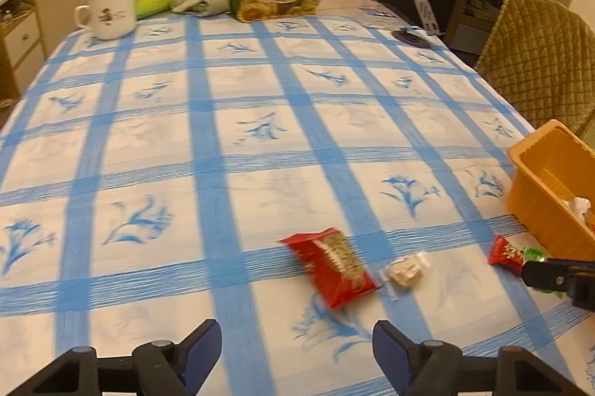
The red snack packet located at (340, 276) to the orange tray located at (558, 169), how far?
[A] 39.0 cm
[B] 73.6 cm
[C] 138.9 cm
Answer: [A] 39.0 cm
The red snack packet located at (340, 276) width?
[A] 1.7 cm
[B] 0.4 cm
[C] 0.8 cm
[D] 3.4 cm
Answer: [D] 3.4 cm
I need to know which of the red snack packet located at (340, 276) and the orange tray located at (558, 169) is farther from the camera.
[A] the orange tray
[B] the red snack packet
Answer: [A] the orange tray
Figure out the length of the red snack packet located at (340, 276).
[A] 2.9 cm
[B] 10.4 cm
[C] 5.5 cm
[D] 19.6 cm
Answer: [C] 5.5 cm
